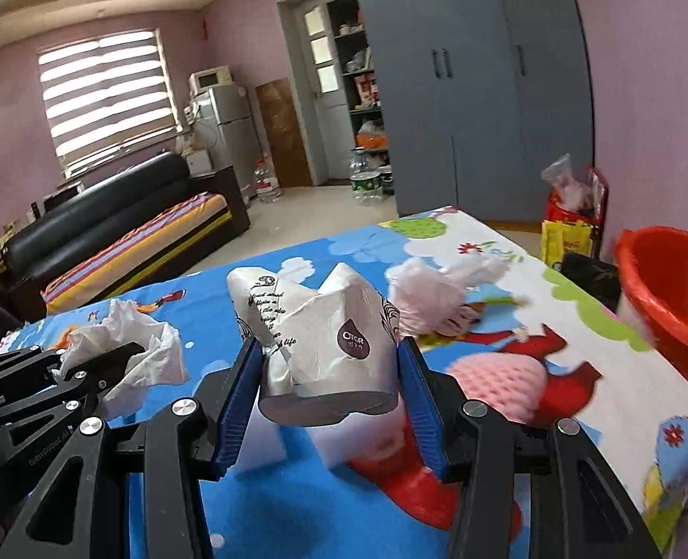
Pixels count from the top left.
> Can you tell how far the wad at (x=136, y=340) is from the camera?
That's 0.154 m.
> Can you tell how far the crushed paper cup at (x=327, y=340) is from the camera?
That's 0.101 m.
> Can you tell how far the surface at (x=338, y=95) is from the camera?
That's 2.933 m.
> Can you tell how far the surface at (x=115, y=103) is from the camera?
That's 2.316 m.
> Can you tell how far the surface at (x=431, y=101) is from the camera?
That's 1.546 m.
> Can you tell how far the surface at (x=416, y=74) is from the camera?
That's 1.490 m.
